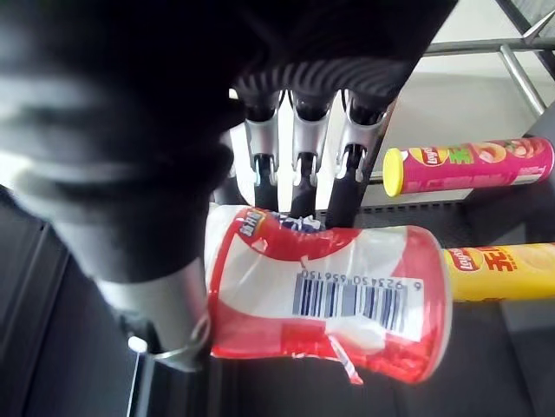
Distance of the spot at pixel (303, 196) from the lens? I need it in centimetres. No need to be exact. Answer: 16 cm
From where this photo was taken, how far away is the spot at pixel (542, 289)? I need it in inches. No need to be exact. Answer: 11 in
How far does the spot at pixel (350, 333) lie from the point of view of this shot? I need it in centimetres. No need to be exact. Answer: 9 cm
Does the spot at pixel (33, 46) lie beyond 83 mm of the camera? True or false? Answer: False
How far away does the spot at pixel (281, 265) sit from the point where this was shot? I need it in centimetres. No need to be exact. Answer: 10 cm
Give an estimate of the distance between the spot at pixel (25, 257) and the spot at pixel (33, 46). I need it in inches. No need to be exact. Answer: 33 in
